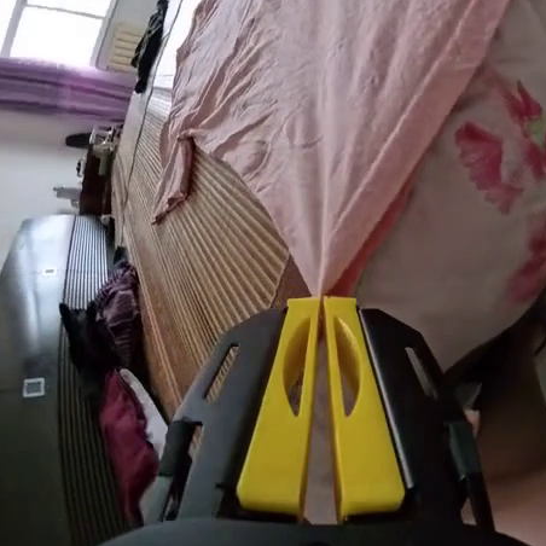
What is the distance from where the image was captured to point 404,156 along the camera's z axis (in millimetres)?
256

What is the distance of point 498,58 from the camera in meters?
0.204

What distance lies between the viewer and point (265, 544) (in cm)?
4.5

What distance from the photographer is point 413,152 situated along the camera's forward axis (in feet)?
0.828

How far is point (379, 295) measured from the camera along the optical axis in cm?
30.0

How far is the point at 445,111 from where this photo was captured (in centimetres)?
23.5

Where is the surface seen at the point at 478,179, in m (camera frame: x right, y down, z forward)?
(0.171, -0.083, 0.249)

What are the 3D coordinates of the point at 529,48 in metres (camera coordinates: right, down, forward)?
(0.200, -0.190, 0.192)

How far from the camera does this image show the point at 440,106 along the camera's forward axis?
0.773 ft

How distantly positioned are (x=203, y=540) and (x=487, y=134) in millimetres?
309

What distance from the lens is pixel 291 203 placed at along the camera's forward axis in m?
0.388

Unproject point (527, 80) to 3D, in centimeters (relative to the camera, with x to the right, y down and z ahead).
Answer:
(20.2, -16.6, 20.5)

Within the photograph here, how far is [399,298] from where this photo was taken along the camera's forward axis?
30.2 cm
